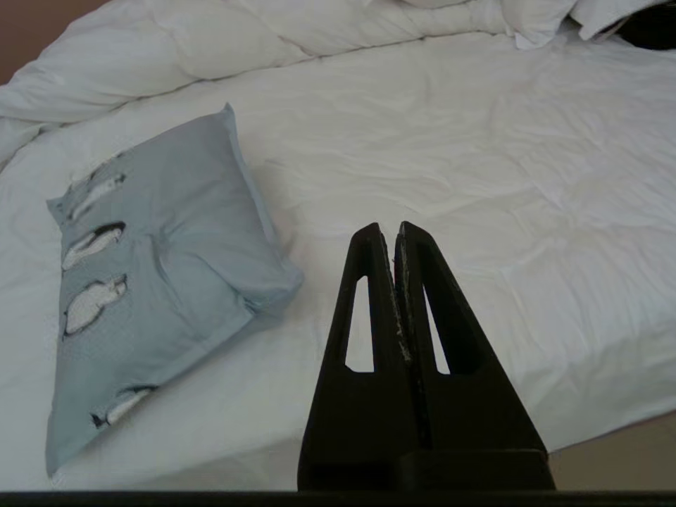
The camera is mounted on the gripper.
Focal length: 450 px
At what distance from the camera does the penguin pillow at pixel <148, 281> appear (centimetres)? Answer: ~55.9cm
Work out how far the penguin pillow at pixel <148, 281> is from the surface at <275, 383>. Use centimetres. Answer: ~20.5cm
Give me the depth of the surface at <199, 102>. Use centimetres. Answer: ~124.0cm
I want the one farther from the camera, the surface at <401, 176> or the surface at <306, 117>. Answer: the surface at <306, 117>
For this image, determine the depth of the surface at <358, 66>. Use centimetres. Answer: ~126.5cm
dist the surface at <358, 66> to the surface at <306, 117> (centimetres)? Answer: ~28.5cm
Looking at this photo, what's the depth of the surface at <275, 383> (centimetres)? Answer: ~59.9cm
